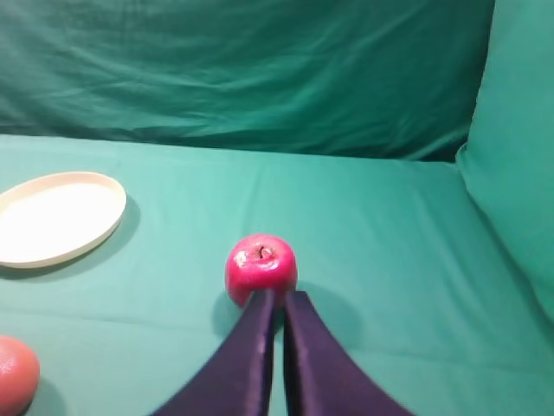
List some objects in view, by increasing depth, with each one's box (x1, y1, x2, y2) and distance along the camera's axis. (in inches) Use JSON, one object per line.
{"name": "red apple", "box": [226, 234, 298, 307], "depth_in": 16.0}
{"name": "white plate", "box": [0, 172, 126, 269], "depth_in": 22.5}

